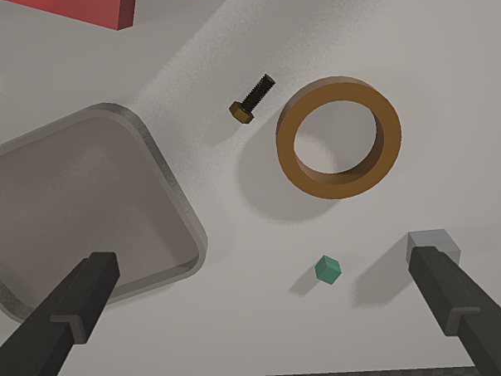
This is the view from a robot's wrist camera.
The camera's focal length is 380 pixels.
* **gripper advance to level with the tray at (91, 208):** 24.2 cm
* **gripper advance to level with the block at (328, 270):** 22.7 cm
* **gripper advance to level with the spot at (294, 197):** 24.4 cm
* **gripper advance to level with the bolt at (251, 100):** 22.9 cm
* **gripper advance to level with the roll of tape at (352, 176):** 22.9 cm
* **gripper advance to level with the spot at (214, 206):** 24.5 cm
